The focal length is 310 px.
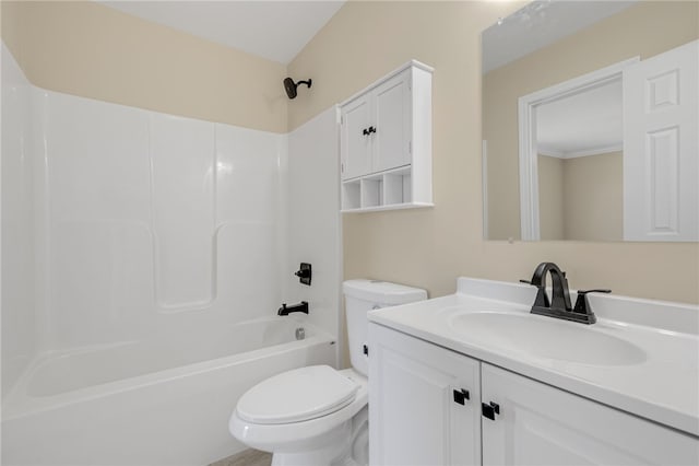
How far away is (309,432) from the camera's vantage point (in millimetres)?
1141

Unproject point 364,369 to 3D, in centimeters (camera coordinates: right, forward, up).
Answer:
(7, 151, -66)

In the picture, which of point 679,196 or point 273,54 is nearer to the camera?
point 679,196

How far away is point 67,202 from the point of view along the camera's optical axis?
1837 millimetres

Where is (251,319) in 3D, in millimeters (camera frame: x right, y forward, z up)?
(-744, 2379, -661)

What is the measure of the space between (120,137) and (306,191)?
3.99 ft

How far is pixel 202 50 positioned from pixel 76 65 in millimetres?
766

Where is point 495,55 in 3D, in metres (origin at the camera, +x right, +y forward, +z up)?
(0.53, 1.15, 0.65)

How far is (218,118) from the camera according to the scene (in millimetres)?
2340

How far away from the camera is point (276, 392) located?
129 cm

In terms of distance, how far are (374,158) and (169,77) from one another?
1.70 meters

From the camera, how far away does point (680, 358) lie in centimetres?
63

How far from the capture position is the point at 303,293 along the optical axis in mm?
2277

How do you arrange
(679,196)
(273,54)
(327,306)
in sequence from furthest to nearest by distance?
(273,54) → (327,306) → (679,196)

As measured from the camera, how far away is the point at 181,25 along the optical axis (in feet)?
7.04

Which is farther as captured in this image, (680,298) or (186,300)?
(186,300)

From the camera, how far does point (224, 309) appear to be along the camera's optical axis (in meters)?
2.28

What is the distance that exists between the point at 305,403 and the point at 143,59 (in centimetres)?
235

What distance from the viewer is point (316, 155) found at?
83.7 inches

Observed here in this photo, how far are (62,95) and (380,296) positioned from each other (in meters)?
2.17

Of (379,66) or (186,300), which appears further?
(186,300)

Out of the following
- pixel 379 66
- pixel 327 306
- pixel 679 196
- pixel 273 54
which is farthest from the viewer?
pixel 273 54

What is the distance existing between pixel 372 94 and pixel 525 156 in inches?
29.2
